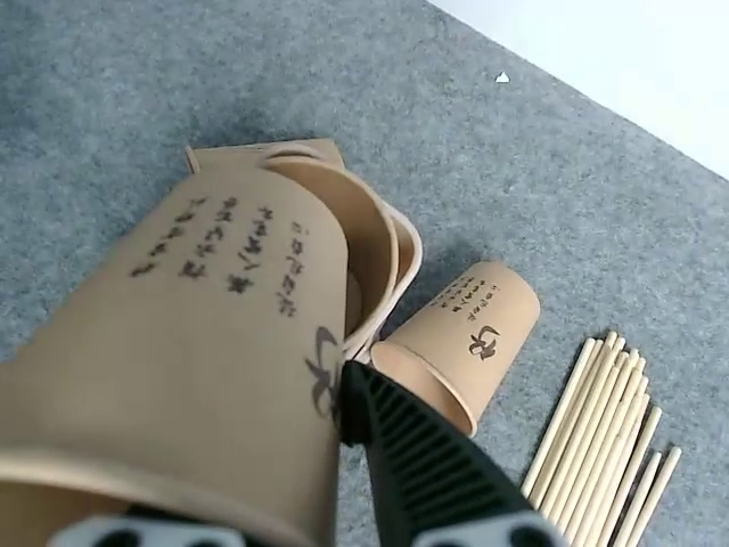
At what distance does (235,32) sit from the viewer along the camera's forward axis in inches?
16.46

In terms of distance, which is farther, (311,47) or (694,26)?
(311,47)

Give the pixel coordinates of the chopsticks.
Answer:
(598, 427)

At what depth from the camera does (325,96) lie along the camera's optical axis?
1.331ft

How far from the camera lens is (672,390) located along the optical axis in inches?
13.85

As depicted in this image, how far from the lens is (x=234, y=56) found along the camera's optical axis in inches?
16.17

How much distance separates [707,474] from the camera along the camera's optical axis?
335 mm

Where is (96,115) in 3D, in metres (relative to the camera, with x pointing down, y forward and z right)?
(-0.117, 0.382, -0.210)

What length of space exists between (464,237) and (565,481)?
173 mm

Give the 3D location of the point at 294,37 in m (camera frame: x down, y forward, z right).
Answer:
(-0.193, 0.421, -0.069)

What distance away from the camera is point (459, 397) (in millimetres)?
264

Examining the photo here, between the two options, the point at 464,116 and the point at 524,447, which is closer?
the point at 524,447

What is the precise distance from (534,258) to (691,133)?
0.16 metres

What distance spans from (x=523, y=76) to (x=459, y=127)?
0.249ft

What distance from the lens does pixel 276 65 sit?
1.350 feet

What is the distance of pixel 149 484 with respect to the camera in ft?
0.23
